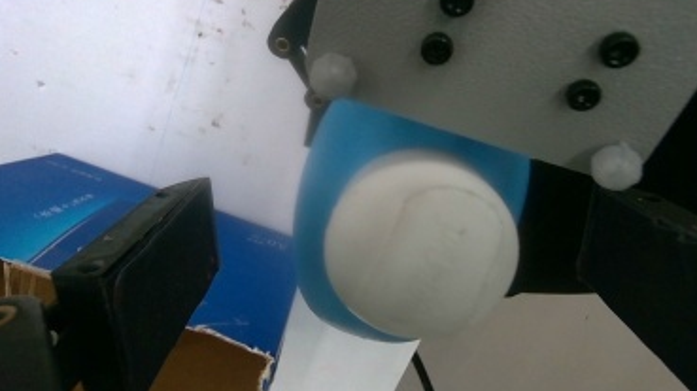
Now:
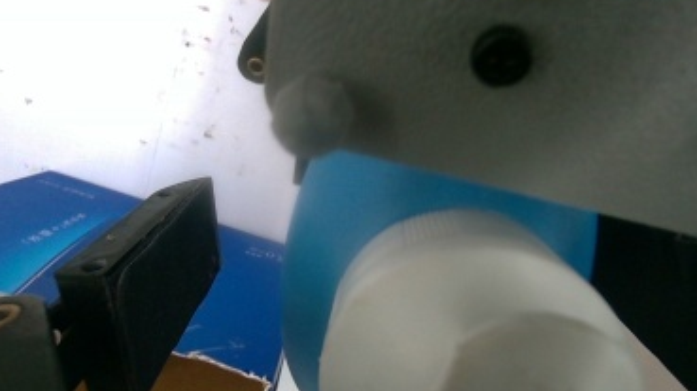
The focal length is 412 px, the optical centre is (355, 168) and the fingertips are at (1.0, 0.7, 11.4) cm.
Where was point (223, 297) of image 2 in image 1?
[228, 278]
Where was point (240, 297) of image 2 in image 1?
[244, 279]
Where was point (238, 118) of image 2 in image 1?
[246, 108]
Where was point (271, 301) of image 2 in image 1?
[273, 284]
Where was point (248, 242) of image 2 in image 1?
[250, 230]
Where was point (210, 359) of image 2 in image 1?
[216, 333]
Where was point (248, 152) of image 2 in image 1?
[253, 141]
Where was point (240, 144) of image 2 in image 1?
[246, 134]
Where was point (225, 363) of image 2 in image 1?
[230, 337]
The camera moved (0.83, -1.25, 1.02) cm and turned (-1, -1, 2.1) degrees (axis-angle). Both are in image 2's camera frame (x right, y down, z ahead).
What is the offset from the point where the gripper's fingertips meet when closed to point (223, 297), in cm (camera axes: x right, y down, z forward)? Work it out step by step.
In image 1: (228, 278)
Lens distortion: small
Corrected for the turn = (228, 278) rotated by (1, 1, -2.1) degrees = (240, 274)
Shift in y = 274 - 297 = -23 px
Pixels from centre = 274 - 168 = 106 px
Depth = (focal length * move down - pixels from centre * move ahead) / shift = (412 * (-1.25) - 106 * 1.02) / (-23) = (-515 - 108.12) / (-23) = -623.12 / (-23) = 27.1 cm
Right of the camera = (x - centre x) * depth / focal length = (223 - 355) * 27.1 / 412 = -8.7 cm
Down from the camera = (y - centre y) * depth / focal length = (297 - 168) * 27.1 / 412 = 8.5 cm
From the fingertips = (right, down, depth) - fingertips = (-8.7, 8.5, 27.1) - (1.0, 0.7, 11.4) = (-9.7, 7.8, 15.7) cm
Between the fingers? no
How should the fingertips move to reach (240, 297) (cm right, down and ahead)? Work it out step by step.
In image 1: (244, 279)
Lens distortion: small
Corrected for the turn = (244, 279) rotated by (1, 1, -2.1) degrees = (256, 275)
Shift in y = 275 - 297 = -22 px
Pixels from centre = 275 - 168 = 107 px
Depth = (focal length * move down - pixels from centre * move ahead) / shift = (412 * (-1.25) - 107 * 1.02) / (-22) = (-515 - 109.14) / (-22) = -624.14 / (-22) = 28.4 cm
Right of the camera = (x - centre x) * depth / focal length = (240 - 355) * 28.4 / 412 = -7.9 cm
Down from the camera = (y - centre y) * depth / focal length = (297 - 168) * 28.4 / 412 = 8.9 cm
From the fingertips = (right, down, depth) - fingertips = (-7.9, 8.9, 28.4) - (1.0, 0.7, 11.4) = (-8.9, 8.2, 17.0) cm
Between the fingers? no
